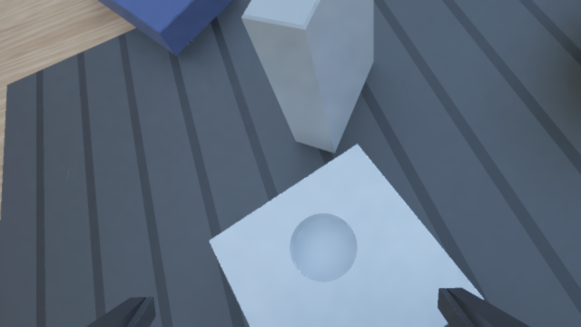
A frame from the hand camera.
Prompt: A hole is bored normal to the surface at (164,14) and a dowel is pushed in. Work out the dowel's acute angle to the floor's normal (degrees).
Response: 0

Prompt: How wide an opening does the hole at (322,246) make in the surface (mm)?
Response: 30

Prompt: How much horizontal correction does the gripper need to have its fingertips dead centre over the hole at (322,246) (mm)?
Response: 24

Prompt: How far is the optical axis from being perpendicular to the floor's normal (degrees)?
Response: 64

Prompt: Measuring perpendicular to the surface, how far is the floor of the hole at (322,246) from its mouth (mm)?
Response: 8

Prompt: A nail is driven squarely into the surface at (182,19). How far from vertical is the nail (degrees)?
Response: 89

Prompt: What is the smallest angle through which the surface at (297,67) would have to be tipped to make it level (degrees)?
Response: 90

